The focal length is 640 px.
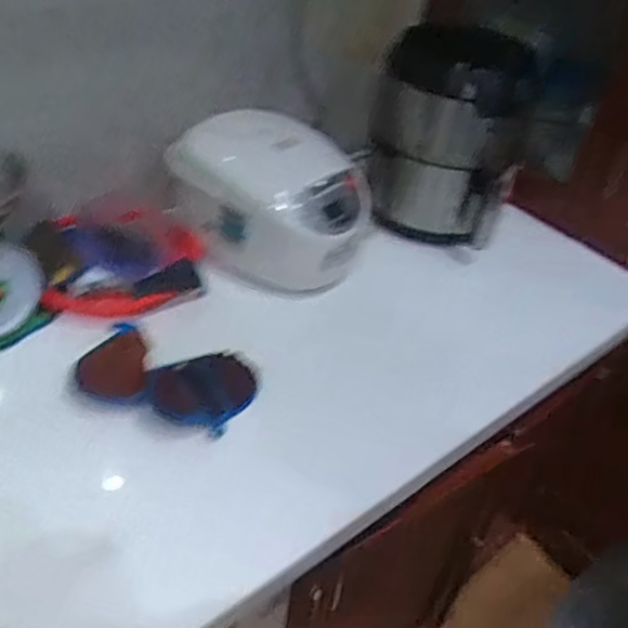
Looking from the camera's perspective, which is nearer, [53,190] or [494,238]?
[53,190]

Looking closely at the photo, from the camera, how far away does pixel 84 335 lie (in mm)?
917

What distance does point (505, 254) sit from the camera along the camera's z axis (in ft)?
3.787

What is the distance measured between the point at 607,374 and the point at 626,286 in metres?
0.200

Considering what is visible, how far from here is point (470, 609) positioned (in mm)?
1364

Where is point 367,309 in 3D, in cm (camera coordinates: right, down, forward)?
(9.4, -0.9, 112.6)

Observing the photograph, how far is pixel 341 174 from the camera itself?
95.9cm

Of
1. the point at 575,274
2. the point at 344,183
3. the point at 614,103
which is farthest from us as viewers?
the point at 575,274

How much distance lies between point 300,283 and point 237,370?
0.238 metres

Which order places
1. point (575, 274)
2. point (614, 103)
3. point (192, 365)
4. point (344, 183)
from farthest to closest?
1. point (575, 274)
2. point (614, 103)
3. point (344, 183)
4. point (192, 365)

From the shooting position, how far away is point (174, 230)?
1.056m

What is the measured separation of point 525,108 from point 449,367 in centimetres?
48.8

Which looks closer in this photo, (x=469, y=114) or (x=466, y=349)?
(x=469, y=114)

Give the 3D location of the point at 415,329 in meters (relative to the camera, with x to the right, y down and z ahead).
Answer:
(0.186, 0.029, 1.184)

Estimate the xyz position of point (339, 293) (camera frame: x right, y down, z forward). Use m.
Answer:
(0.042, -0.033, 1.073)

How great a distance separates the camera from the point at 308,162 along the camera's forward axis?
973 mm

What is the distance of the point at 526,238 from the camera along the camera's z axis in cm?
115.0

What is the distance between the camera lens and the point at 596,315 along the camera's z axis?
1265mm

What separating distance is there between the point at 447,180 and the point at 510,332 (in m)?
0.367

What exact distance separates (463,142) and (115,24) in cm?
54.3

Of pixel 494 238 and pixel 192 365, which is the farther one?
pixel 494 238

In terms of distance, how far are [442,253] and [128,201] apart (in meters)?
0.527

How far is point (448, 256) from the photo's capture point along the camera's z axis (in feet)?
3.657
